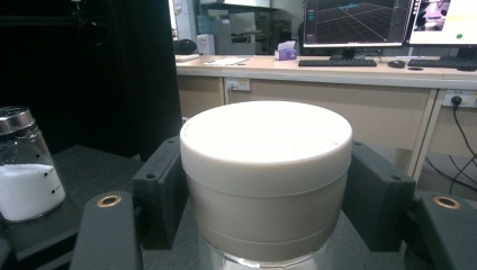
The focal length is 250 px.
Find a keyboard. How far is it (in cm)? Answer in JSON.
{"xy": [340, 62], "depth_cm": 142.1}
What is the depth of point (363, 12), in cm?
147.3
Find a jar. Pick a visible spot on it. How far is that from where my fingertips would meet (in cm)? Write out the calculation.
Where the fingertips would meet: pixel (257, 149), depth ~ 11.2 cm
Jar: pixel (32, 191), depth ~ 23.5 cm
Ahead = object depth - fingertip depth = 23.5 - 11.2 = 12.3 cm
Right of the fingertips ~ -20.8 cm
Down from the fingertips ~ 4.8 cm
Total distance = sqrt(ahead**2 + right**2 + down**2) = sqrt(12.3**2 + (-20.8)**2 + 4.8**2) = 24.6 cm
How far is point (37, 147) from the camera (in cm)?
23.4
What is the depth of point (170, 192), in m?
0.08
